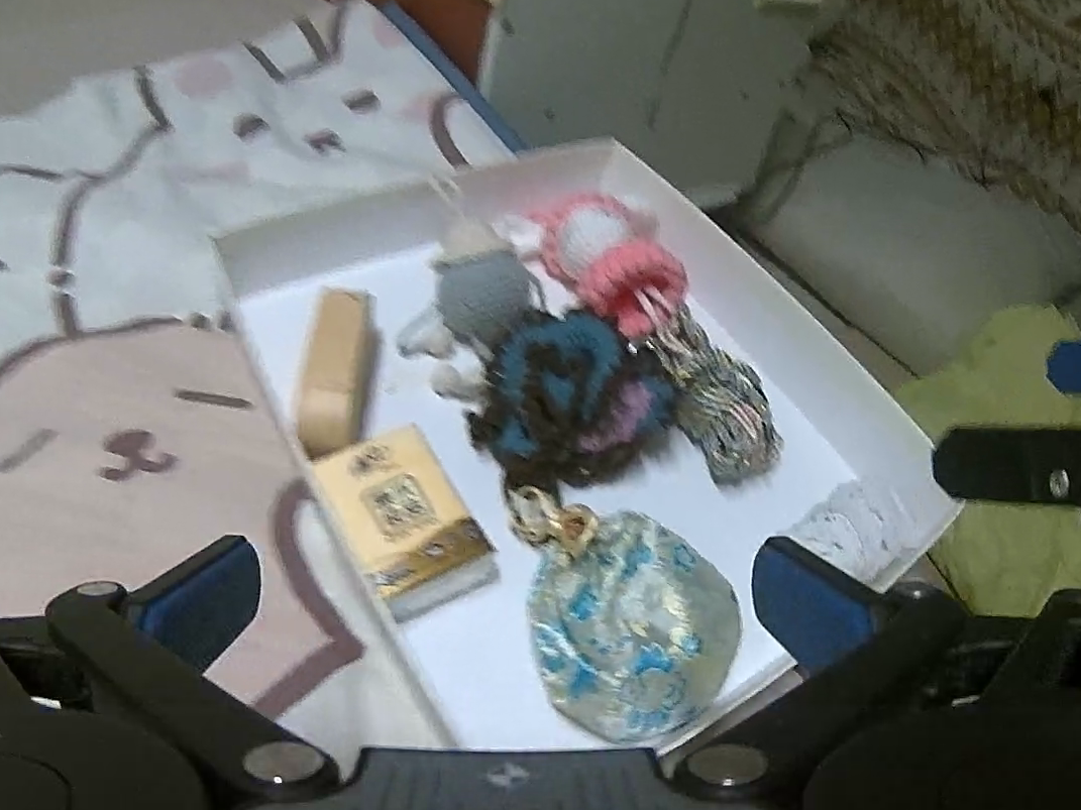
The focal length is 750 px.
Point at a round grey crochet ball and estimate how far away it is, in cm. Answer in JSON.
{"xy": [482, 294], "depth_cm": 37.8}
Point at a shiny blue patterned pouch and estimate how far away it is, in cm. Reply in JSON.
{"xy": [634, 621], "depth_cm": 27.7}
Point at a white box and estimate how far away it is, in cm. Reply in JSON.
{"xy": [465, 654], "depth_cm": 28.5}
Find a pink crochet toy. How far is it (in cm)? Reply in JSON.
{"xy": [600, 248], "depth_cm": 39.3}
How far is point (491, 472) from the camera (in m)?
0.347
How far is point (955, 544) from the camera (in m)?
0.595
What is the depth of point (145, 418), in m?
0.335
